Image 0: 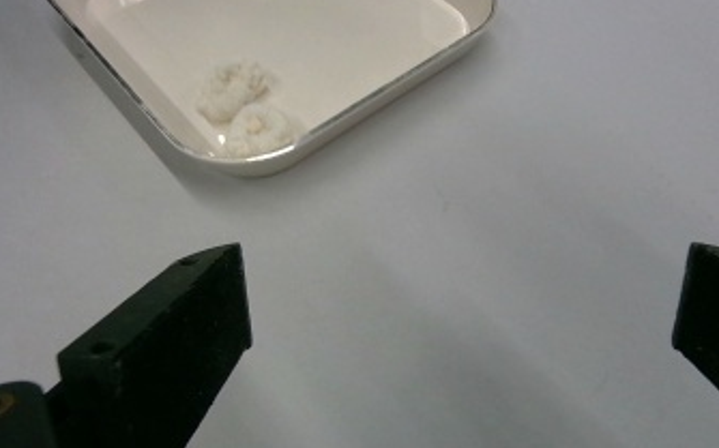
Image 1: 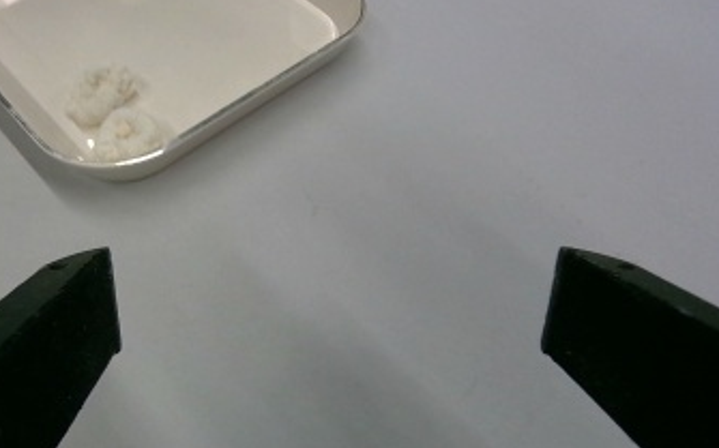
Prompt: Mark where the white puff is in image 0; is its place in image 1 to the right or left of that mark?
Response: left

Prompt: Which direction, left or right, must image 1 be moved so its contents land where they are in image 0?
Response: right

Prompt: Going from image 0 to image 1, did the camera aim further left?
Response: no

